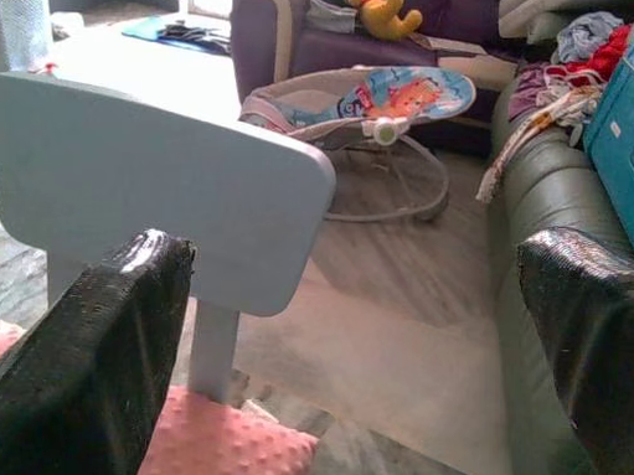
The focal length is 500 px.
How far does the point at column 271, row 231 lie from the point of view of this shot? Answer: It's 45.9 centimeters away.
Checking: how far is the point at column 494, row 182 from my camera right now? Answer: 118.8 centimeters or so.
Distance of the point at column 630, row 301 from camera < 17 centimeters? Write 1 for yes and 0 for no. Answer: 1
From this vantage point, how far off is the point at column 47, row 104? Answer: Around 46.5 centimeters.
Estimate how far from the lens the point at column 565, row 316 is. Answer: It's roughly 8.7 centimeters from the lens.
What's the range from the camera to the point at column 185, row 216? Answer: The depth is 47.4 centimeters.
